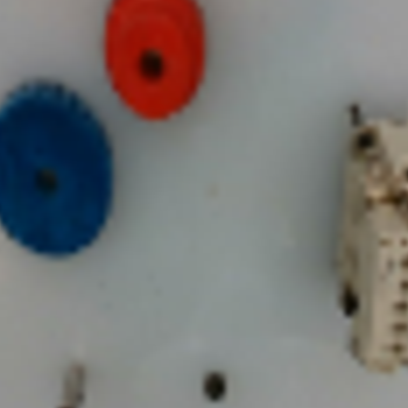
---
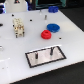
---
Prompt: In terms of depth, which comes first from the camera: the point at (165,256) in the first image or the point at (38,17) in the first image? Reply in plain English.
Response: That would be the point at (38,17) in the first image.

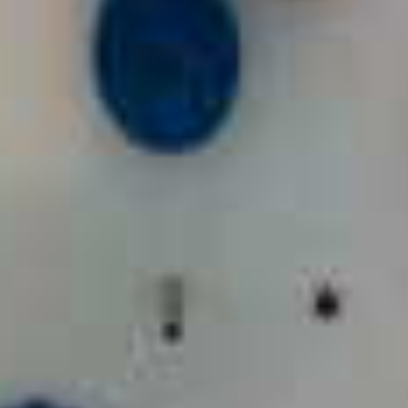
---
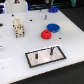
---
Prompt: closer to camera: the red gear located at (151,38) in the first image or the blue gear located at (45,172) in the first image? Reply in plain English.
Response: The red gear is the nearer one.

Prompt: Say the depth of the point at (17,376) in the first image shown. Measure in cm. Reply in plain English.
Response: Around 36.2 centimeters.

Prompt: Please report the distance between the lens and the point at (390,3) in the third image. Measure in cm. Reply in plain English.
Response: 26.5 centimeters from the camera.

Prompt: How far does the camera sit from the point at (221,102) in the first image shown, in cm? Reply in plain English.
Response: I'd estimate 27.3 centimeters.

